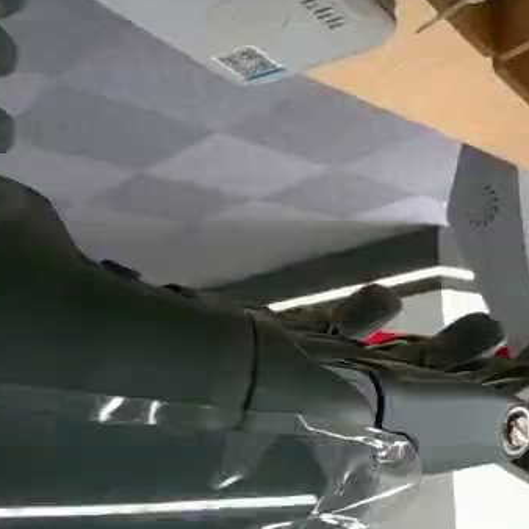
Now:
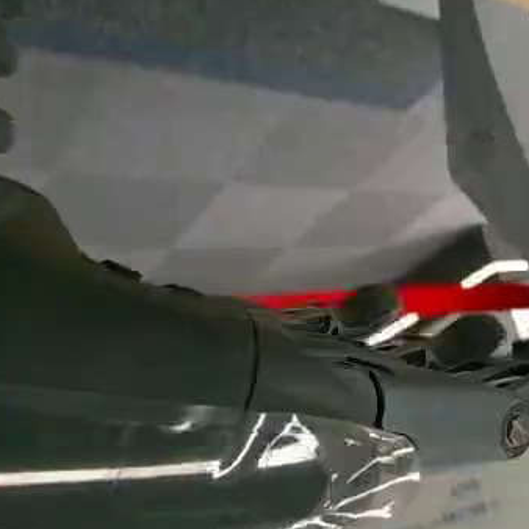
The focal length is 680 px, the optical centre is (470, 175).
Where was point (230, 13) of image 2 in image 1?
out of view
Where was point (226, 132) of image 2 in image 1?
[234, 91]
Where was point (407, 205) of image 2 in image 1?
[379, 194]
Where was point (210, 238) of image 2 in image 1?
[181, 174]
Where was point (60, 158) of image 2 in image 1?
[66, 73]
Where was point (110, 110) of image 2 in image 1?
[132, 45]
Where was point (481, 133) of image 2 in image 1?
[486, 190]
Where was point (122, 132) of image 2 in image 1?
[136, 66]
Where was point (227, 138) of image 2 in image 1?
[233, 96]
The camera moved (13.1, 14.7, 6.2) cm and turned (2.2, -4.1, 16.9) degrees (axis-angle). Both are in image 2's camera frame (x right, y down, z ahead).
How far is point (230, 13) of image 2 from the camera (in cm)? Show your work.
Same point in image 1: out of view, so can't triangulate
Depth by eye ≈ 155.3 cm
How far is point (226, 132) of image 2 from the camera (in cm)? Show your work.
Same point in image 1: (234, 91)
Lens distortion: small
Without the rotation = (234, 91) rotated by (-2.2, 4.1, -16.9) degrees = (277, 182)
Parallax in x = 277 - 226 = 51 px
Pixels from centre = 277 - 470 = -193 px
Depth = (focal length · move right - pixels from centre · move ahead) / parallax = (680 · 13.1 - (-193) · 6.2) / 51 = (8908 - (-1196.6)) / 51 = 10104.6 / 51 = 198.1 cm
